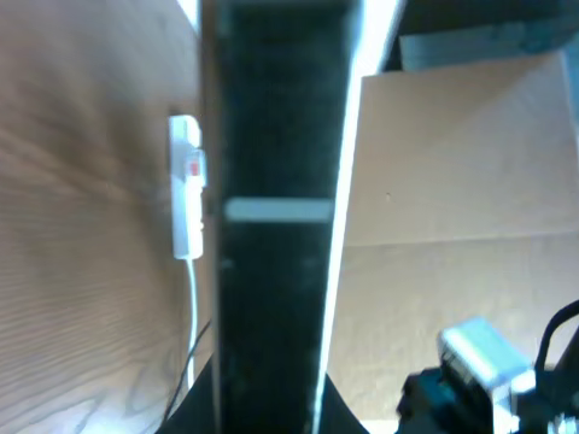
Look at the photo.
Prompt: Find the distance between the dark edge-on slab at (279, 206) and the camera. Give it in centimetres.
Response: Approximately 4.8 centimetres.

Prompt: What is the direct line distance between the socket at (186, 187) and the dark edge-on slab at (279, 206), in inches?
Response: Approximately 20.2 inches.

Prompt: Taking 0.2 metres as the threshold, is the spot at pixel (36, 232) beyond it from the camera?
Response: Yes.

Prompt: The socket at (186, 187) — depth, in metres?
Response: Approximately 0.539 metres.

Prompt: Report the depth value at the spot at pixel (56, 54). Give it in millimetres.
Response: Approximately 306 millimetres.

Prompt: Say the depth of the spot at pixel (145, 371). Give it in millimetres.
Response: Approximately 437 millimetres.

